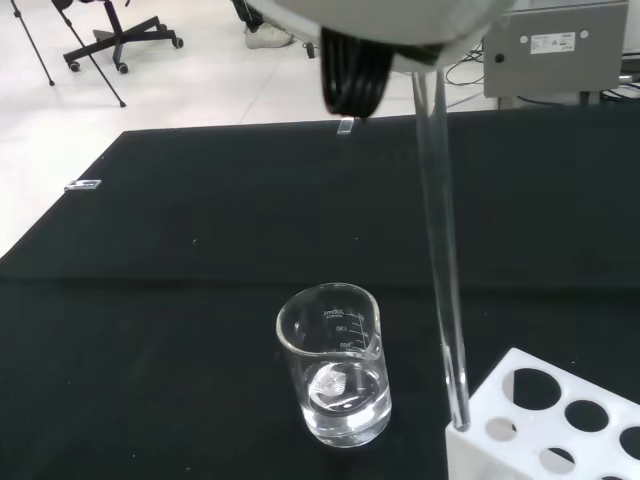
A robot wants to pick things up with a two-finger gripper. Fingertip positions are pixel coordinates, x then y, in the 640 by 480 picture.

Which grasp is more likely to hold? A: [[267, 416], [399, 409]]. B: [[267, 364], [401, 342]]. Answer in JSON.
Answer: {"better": "B", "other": "slips"}

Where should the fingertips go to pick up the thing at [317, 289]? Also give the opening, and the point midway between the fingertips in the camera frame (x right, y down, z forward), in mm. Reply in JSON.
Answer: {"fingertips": [[268, 362], [398, 333]], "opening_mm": 89, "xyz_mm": [7, 71, 407]}

